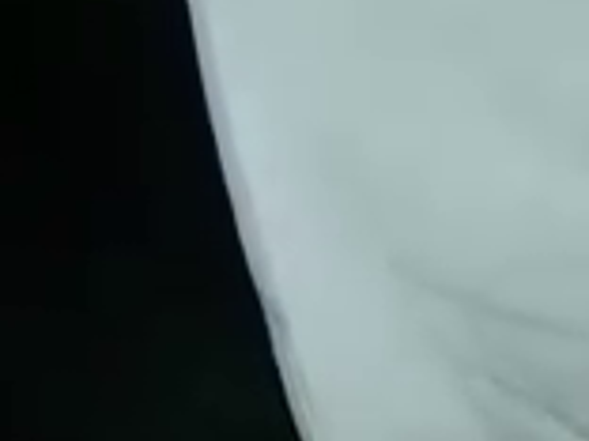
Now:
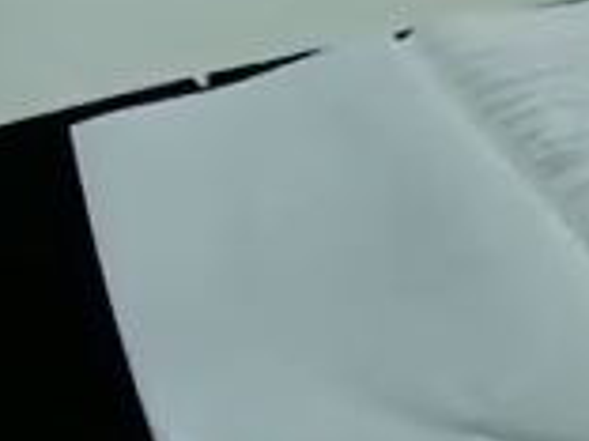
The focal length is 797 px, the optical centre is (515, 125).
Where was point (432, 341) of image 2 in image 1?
out of view
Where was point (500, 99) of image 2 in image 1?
out of view
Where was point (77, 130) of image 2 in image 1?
out of view
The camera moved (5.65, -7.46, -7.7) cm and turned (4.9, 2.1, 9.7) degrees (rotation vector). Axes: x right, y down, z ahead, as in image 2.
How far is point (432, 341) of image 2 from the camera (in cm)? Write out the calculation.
Same point in image 1: out of view, so can't triangulate
Depth ≈ 28.3 cm
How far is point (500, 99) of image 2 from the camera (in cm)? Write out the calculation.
Same point in image 1: out of view, so can't triangulate
Depth ≈ 40.6 cm
